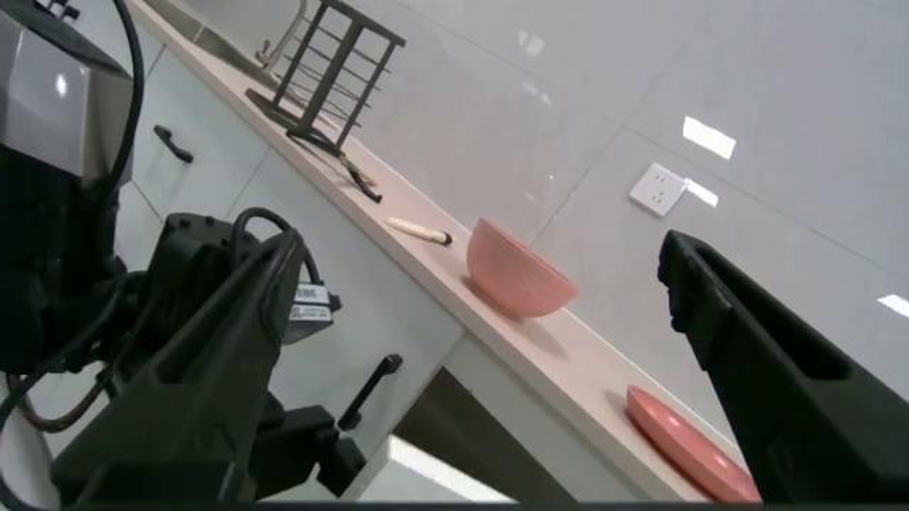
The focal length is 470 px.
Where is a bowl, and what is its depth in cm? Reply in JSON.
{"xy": [526, 288], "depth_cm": 48.5}
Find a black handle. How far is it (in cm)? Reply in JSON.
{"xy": [392, 361], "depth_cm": 47.7}
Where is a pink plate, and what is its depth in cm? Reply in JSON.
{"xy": [683, 444], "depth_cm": 41.0}
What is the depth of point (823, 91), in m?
0.830
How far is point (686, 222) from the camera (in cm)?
90.9
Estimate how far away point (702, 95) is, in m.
0.923
